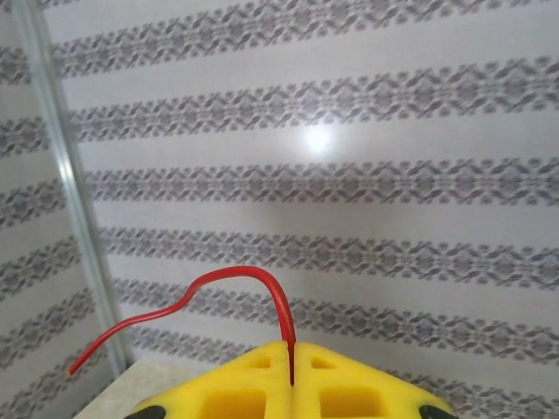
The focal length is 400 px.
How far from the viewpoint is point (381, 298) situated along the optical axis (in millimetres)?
710

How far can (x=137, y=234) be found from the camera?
2.975 feet

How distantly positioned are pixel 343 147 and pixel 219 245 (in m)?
0.336

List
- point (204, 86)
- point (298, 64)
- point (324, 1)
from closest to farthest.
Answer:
point (324, 1) → point (298, 64) → point (204, 86)

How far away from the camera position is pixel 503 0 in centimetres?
50.8

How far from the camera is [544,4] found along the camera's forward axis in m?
0.492

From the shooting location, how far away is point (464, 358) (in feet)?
2.223

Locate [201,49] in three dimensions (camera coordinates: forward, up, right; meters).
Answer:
(0.705, 0.283, -0.137)

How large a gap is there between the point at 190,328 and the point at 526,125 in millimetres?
785

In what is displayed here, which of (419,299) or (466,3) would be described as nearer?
(466,3)

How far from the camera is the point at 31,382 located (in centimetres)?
83.9

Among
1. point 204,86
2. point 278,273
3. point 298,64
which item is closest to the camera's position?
point 298,64

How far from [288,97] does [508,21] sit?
1.082 ft

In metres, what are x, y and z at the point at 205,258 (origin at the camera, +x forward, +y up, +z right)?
(0.848, -0.104, -0.157)

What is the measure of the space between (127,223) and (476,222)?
0.719 m

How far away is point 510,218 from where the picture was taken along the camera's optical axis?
1.910 feet

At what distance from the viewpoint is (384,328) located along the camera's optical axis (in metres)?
0.726

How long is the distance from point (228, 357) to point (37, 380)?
1.339 ft

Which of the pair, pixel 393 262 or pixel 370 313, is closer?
pixel 393 262

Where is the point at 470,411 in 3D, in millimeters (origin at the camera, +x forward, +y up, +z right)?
(701, -366, 347)

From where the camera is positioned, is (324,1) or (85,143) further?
(85,143)

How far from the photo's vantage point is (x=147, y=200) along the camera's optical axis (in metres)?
0.863

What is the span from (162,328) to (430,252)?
66.4 cm
